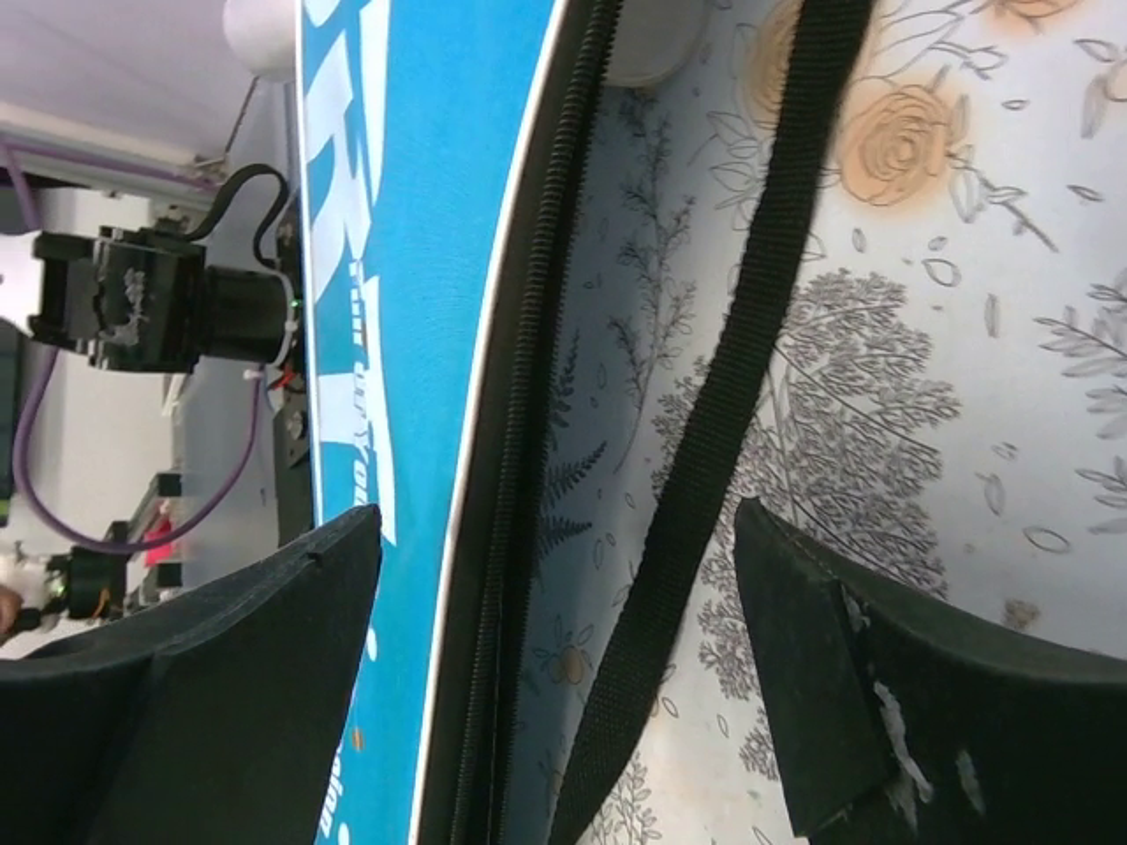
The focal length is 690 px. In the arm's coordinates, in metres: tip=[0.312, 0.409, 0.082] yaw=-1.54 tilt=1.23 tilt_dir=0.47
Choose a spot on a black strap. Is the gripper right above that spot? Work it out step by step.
Black strap: pixel (701, 483)
Where the gripper would land: (737, 521)
Error right in the picture ≈ -0.011 m
Error up in the picture ≈ 0.011 m
Picture right, in the arm's axes = (cos(yaw), sin(yaw)) = (cos(-1.54), sin(-1.54)) = (0.031, -1.000)
Picture up, in the arm's axes = (-sin(yaw), cos(yaw)) = (1.000, 0.031)
Move = error right × picture right + error up × picture up = -0.011 × (0.031, -1.000) + 0.011 × (1.000, 0.031) = (0.011, 0.011) m
New position = tip + move = (0.312, 0.409) + (0.011, 0.011) = (0.323, 0.420) m
Distance to move = √(0.011² + 0.011²) = 0.016 m
Lined up (within 0.02 m)? 0.016 < 0.02, so yes
